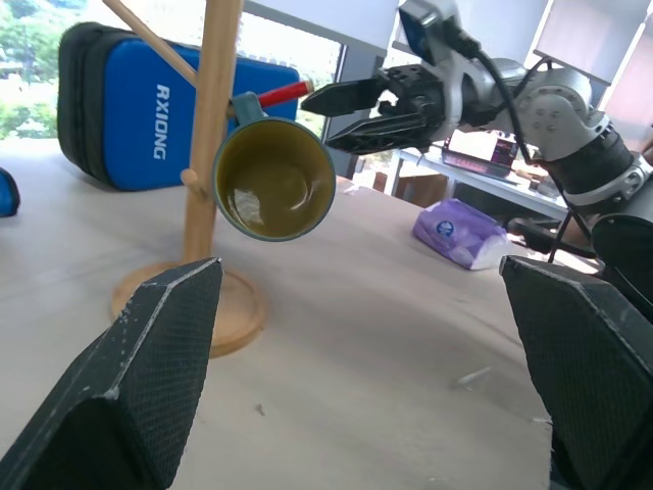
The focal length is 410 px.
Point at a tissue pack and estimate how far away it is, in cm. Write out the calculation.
Position in the image: (456, 232)
Edge pixels: (449, 260), (477, 209)
Size in the image = √((477 − 449)² + (260 − 209)²) = 58 px
Actual size ≈ 8.0 cm
Distance from the camera = focal length × actual size ÷ size in the image = 410 × 8.0 ÷ 58 = 56.6 cm
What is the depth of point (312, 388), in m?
0.275
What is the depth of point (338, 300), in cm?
38.4
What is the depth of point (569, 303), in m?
0.073
